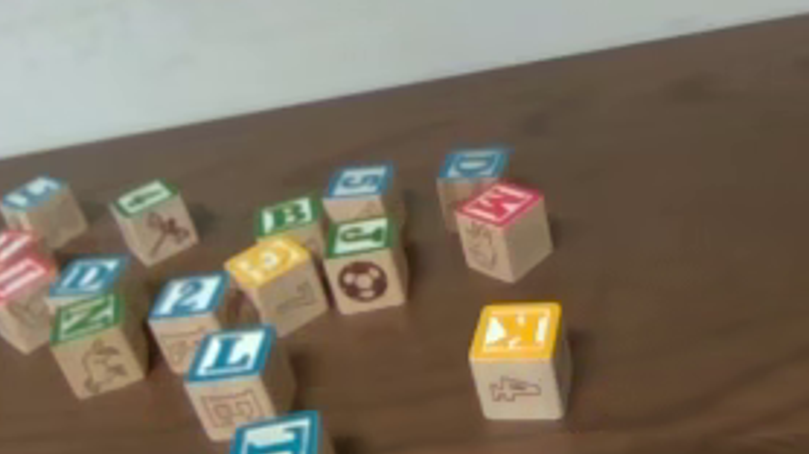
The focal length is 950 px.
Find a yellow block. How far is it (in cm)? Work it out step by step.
Pixel: (519, 327)
Endpoints: (478, 331), (560, 331)
Span in the image = 560 - 478 = 82 px
Real span ≈ 3.0 cm
Depth = focal length × real span / span in the image = 950 × 3.0 / 82 = 34.8 cm
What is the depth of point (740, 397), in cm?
33.6
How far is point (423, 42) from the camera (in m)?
0.614
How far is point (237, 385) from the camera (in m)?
0.348
